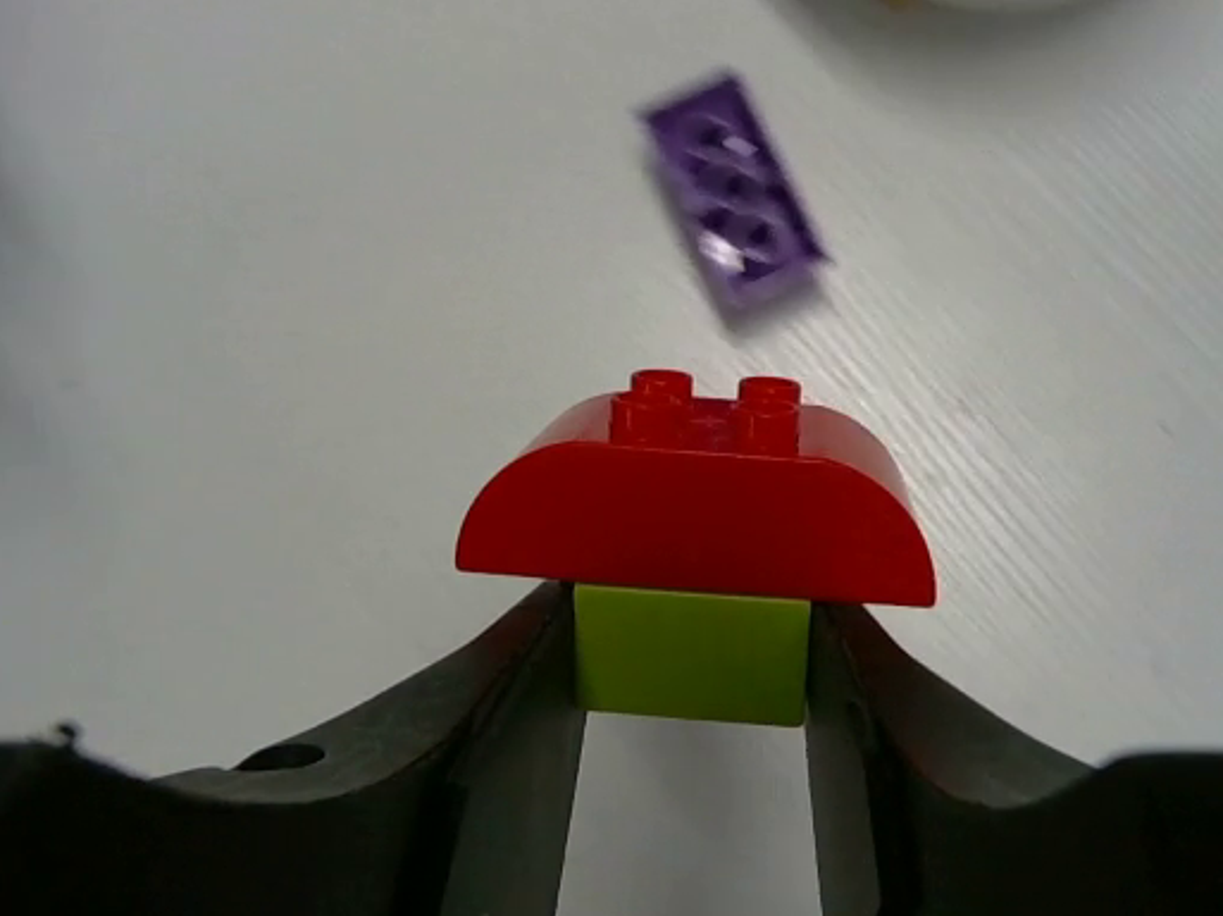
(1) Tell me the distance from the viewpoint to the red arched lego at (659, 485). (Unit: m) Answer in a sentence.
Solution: Looking through the camera, the red arched lego at (659, 485) is about 0.119 m away.
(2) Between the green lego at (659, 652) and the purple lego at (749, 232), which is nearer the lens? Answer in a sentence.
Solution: Of the purple lego at (749, 232) and the green lego at (659, 652), nearest the camera position is the green lego.
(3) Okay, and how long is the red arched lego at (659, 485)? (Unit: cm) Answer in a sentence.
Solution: End to end, the red arched lego at (659, 485) spans about 5.2 cm.
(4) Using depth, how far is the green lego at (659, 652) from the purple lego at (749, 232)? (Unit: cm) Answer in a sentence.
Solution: The straight-line distance between the green lego at (659, 652) and the purple lego at (749, 232) is 16.5 cm.
